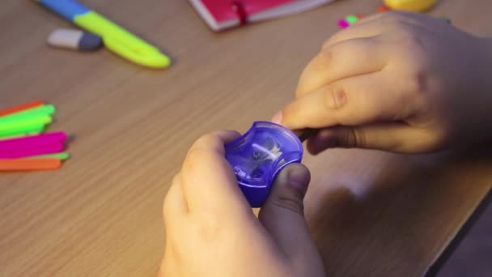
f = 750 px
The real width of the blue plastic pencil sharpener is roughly 4.0 centimetres.
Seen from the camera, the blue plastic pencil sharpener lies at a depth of 39.7 centimetres.
